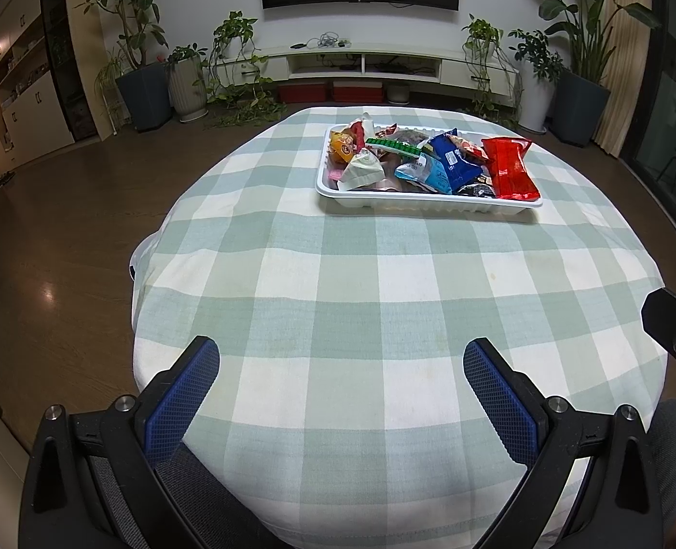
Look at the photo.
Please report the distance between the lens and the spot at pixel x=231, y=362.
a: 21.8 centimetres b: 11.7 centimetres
a: 21.8 centimetres
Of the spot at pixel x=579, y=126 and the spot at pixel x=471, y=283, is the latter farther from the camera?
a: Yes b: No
b: No
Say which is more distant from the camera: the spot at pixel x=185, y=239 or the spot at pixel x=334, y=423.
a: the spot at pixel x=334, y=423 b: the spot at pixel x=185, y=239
b: the spot at pixel x=185, y=239
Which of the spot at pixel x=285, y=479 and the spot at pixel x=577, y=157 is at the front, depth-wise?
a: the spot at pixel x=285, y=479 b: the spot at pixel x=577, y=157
a: the spot at pixel x=285, y=479
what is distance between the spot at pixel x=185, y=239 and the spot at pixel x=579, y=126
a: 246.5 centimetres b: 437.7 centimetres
a: 246.5 centimetres
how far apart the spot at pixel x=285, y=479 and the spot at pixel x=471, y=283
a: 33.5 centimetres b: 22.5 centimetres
b: 22.5 centimetres
